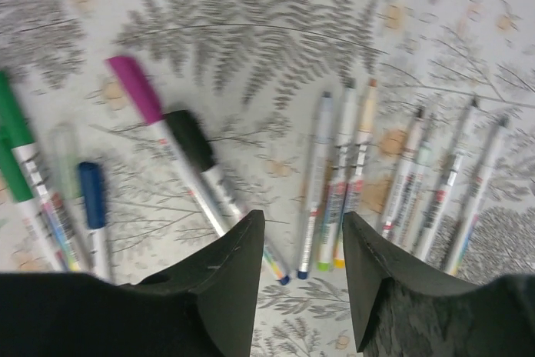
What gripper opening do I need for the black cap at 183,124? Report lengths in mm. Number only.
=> 16
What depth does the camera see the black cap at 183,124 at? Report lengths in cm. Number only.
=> 19.9
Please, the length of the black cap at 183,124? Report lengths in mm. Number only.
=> 40
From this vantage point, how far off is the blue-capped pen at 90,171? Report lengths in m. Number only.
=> 0.198
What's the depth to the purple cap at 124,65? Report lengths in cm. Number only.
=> 18.7
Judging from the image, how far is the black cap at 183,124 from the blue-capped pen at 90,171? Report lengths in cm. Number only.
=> 6.3
